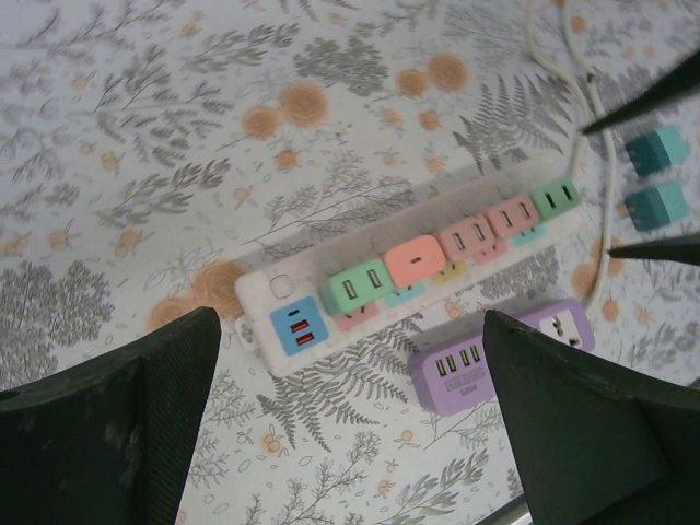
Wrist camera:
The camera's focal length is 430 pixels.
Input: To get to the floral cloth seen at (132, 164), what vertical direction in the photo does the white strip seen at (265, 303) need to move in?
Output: up
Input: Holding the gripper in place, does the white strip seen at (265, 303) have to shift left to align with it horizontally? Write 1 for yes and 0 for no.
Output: 0
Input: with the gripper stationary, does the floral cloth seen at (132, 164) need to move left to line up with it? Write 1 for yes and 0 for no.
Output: 0
